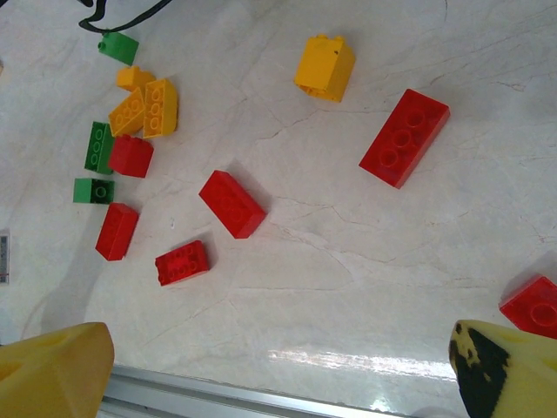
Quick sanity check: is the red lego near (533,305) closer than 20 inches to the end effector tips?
Yes
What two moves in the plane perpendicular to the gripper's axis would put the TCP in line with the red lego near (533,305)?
Right: 5.9 inches and down: 2.6 inches
